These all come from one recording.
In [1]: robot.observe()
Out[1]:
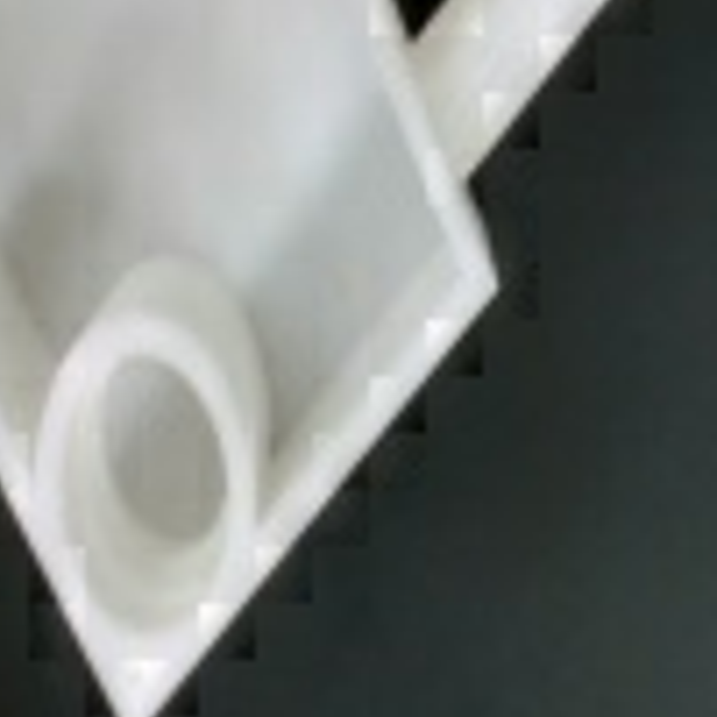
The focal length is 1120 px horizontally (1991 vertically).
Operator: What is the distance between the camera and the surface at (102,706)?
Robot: 8.2 inches
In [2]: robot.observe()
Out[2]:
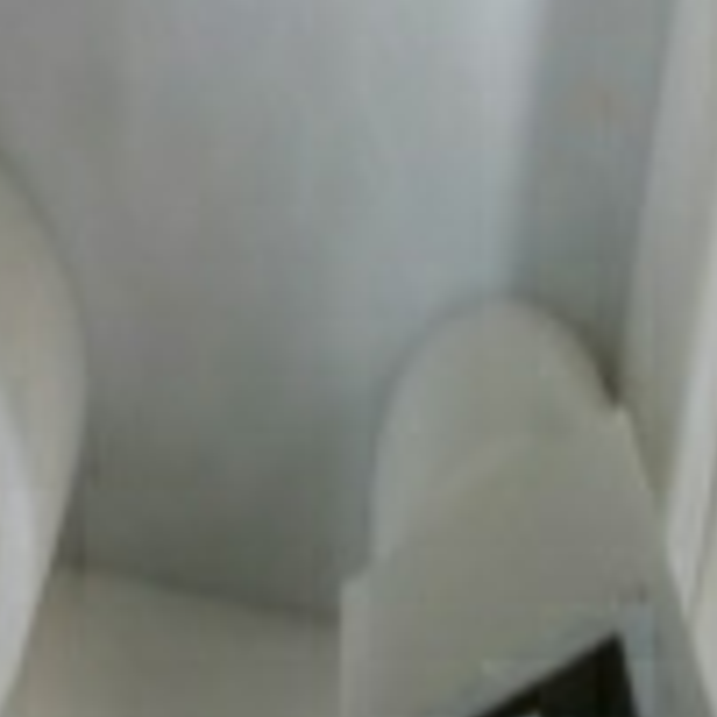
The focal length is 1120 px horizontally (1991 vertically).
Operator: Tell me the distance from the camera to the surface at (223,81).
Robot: 5.3 inches
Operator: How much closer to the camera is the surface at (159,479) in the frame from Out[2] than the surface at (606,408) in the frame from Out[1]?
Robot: 2.1 inches
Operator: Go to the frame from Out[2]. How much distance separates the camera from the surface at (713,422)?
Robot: 4.5 inches
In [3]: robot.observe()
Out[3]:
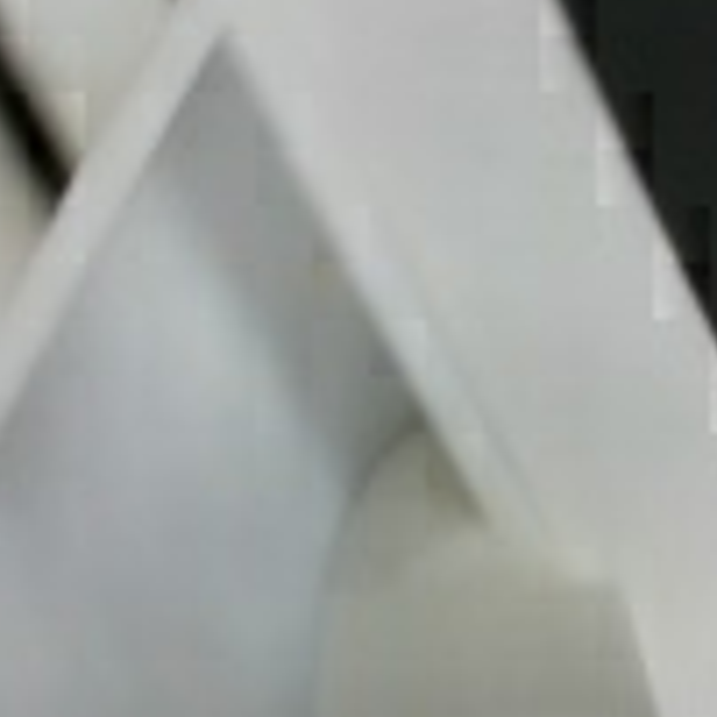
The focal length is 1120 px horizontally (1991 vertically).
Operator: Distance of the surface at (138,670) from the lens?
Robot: 5.8 inches
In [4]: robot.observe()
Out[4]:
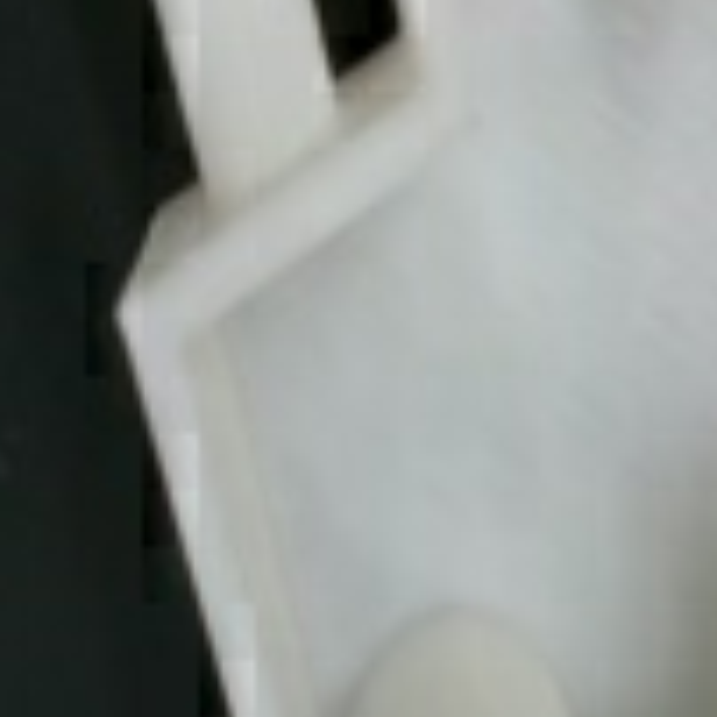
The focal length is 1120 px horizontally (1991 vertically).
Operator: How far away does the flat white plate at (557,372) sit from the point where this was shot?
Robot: 5.4 inches
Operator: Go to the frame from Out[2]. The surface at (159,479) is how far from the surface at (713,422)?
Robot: 2.7 inches
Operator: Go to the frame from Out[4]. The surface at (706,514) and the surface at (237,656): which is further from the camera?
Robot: the surface at (706,514)
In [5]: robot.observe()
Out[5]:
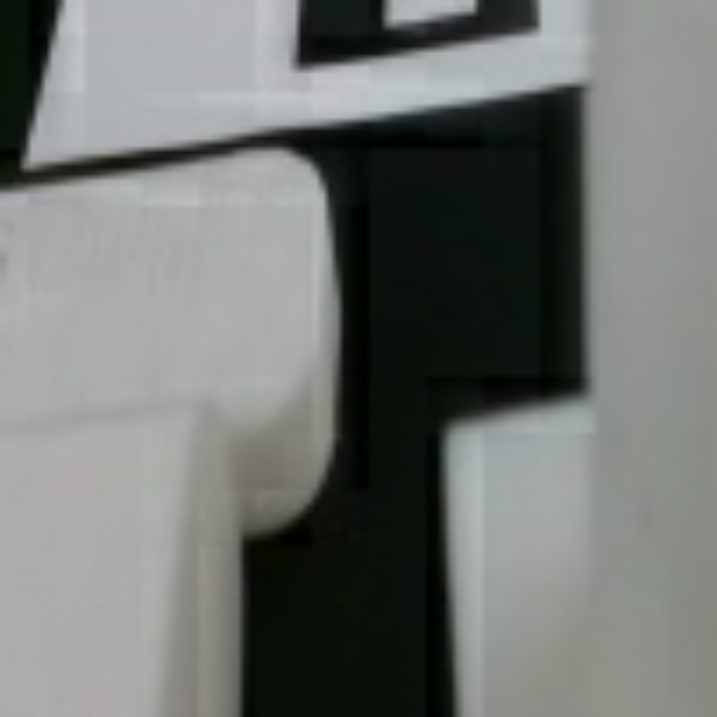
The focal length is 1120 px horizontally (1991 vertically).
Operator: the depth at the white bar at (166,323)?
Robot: 6.3 inches
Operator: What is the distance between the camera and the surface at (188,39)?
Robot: 9.1 inches
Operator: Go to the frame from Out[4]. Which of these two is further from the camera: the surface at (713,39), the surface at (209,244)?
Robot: the surface at (713,39)
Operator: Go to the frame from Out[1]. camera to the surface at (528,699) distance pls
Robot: 8.1 inches
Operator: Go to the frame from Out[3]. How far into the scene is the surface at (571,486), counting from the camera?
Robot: 4.7 inches
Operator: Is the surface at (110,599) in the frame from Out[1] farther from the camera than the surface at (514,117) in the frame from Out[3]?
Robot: yep
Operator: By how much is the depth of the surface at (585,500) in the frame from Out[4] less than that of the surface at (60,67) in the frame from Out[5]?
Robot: 3.7 inches
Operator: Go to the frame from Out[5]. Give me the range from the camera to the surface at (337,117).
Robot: 8.3 inches
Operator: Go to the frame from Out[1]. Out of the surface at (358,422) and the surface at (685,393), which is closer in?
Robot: the surface at (358,422)
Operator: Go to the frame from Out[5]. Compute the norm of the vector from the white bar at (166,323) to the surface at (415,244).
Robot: 1.9 inches
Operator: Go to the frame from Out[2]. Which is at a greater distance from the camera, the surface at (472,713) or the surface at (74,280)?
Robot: the surface at (74,280)
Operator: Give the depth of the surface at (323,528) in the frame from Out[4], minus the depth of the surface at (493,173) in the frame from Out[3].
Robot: 0.9 inches
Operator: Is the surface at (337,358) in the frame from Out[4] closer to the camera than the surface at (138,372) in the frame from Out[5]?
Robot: yep
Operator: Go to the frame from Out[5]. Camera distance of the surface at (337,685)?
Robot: 6.0 inches
